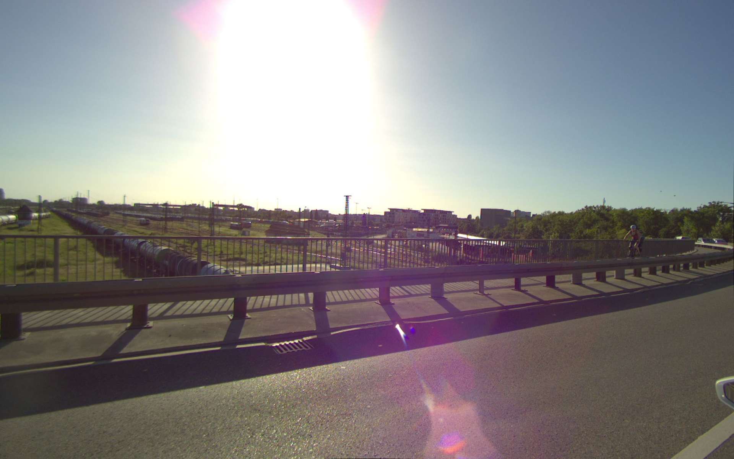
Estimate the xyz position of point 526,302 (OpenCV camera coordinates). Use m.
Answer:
(3.29, 1.42, 7.86)

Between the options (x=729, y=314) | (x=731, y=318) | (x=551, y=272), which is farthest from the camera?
(x=551, y=272)

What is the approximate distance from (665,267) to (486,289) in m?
11.0

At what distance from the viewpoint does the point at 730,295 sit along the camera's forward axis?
9.41 metres

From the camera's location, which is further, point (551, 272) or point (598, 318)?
point (551, 272)

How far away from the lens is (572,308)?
7.42 m

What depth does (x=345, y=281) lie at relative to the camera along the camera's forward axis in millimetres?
6381

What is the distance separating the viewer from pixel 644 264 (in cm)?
1379

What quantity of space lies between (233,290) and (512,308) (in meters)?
5.16

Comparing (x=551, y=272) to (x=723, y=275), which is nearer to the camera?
(x=551, y=272)

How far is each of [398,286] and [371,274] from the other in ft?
6.27

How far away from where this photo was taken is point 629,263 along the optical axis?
12.0 m

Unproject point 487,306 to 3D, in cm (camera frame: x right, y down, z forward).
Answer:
(235, 141, 747)

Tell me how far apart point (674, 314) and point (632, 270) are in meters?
6.64

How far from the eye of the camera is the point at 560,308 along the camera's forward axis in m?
7.45

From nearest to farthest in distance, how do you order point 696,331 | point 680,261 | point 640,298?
point 696,331 < point 640,298 < point 680,261

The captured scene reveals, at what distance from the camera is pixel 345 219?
248ft

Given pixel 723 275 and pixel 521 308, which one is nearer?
pixel 521 308

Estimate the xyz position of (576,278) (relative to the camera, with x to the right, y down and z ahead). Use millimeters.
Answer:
(5825, 1246, 10592)

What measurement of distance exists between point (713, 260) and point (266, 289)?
2347 cm

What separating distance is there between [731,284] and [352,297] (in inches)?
476

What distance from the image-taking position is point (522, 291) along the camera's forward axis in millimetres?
8737

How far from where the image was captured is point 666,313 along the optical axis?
7286mm
